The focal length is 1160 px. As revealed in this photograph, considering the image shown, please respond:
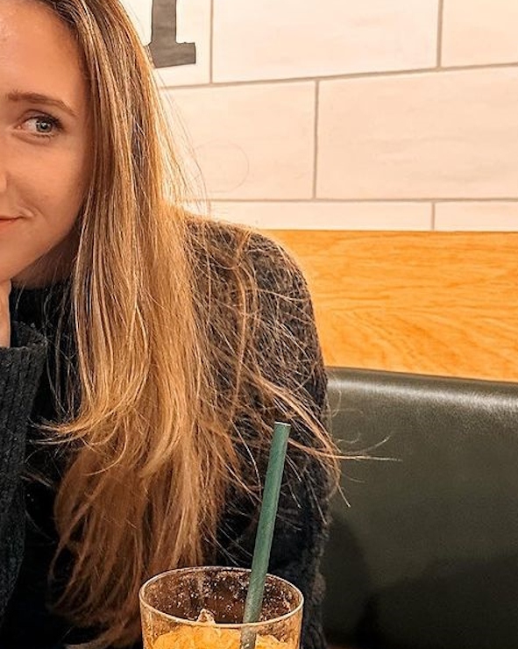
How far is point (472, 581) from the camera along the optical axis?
5.08ft

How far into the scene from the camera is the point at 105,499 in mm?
1197

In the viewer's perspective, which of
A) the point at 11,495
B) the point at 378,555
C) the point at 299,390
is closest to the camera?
the point at 11,495

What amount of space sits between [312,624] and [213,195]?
0.91 meters

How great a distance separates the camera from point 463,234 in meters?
1.75

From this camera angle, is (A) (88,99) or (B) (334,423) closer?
(A) (88,99)

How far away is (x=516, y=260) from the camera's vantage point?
170 centimetres

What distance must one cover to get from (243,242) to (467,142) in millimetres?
513

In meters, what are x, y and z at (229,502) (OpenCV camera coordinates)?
(-0.03, 0.19, 1.27)

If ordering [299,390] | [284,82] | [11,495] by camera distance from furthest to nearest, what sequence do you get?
[284,82], [299,390], [11,495]

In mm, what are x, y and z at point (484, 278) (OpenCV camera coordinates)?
(323, -67, 1719)

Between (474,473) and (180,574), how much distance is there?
82 centimetres

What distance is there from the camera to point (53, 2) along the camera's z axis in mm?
1214

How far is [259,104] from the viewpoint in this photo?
192 centimetres

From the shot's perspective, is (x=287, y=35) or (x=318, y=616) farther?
(x=287, y=35)

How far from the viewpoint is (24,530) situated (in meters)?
1.20

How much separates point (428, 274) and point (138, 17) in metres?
0.70

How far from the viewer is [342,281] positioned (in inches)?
72.0

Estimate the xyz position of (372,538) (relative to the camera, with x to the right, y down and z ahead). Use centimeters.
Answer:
(15, 29, 161)

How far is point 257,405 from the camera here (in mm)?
1304

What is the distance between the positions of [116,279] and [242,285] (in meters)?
0.18

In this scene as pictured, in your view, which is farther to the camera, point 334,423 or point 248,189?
point 248,189

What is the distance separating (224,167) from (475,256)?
472 millimetres
